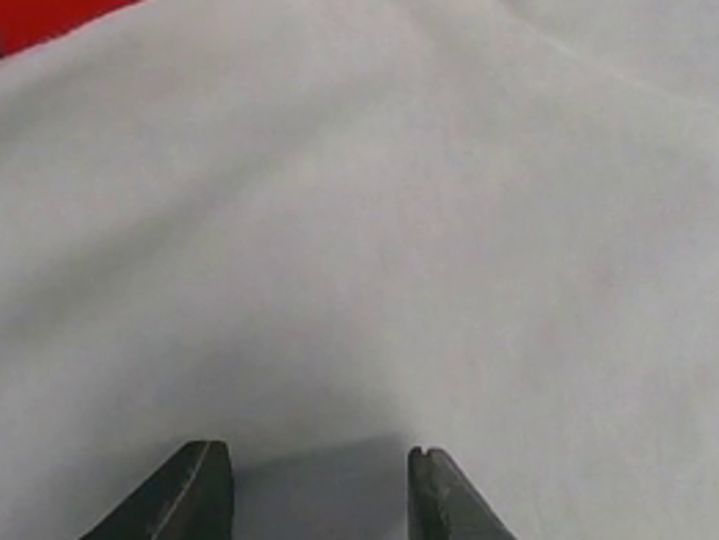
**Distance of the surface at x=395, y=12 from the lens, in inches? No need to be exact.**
Looks like 5 in.

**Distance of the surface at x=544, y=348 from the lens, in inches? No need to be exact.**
Looks like 6 in.

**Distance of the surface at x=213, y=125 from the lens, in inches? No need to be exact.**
Looks like 5 in.

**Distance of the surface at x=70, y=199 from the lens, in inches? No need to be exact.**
Looks like 5 in.

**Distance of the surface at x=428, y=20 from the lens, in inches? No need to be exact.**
Looks like 6 in.

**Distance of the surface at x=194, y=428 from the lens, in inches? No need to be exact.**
Looks like 6 in.

